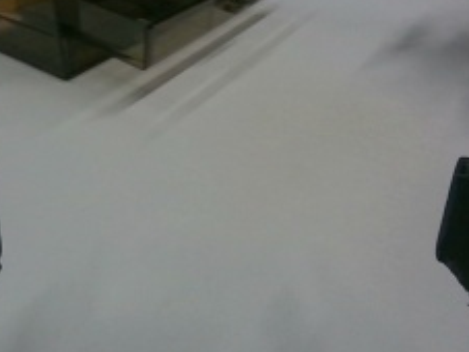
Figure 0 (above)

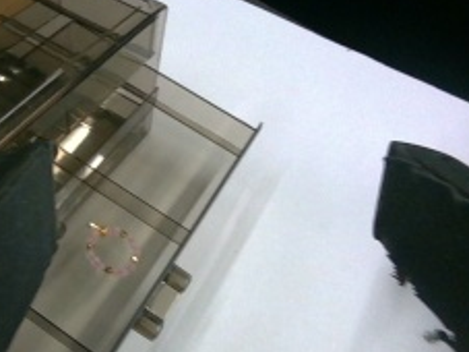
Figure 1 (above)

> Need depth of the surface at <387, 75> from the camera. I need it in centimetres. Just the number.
41.2
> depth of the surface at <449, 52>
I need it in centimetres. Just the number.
70.7
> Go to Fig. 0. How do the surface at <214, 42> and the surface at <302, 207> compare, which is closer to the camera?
surface at <302, 207>
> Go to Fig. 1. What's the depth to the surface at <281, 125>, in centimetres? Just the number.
34.8
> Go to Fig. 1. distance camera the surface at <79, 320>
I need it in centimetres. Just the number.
23.0
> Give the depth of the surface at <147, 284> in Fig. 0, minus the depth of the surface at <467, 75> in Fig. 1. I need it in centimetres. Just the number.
-51.4
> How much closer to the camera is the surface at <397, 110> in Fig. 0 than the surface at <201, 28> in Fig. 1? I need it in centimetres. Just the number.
5.7
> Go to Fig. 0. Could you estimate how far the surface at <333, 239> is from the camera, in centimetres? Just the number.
23.7
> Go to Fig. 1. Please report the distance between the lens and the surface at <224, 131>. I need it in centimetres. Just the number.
26.3
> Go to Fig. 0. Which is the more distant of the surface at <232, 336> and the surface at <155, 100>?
surface at <155, 100>
